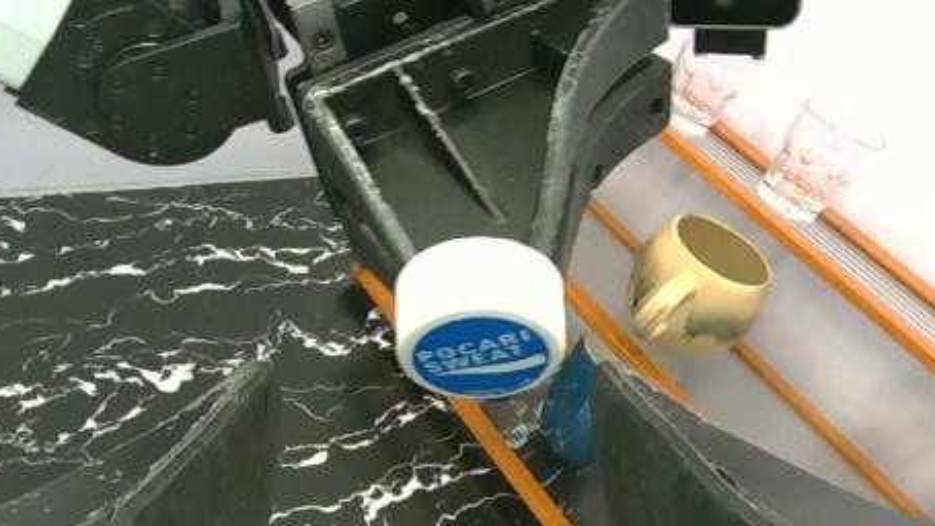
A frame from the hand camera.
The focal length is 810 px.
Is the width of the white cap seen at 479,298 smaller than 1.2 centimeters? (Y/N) N
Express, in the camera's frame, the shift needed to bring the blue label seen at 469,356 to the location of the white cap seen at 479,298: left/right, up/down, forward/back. right: 0.1 centimeters, up: 1.0 centimeters, back: 1.0 centimeters
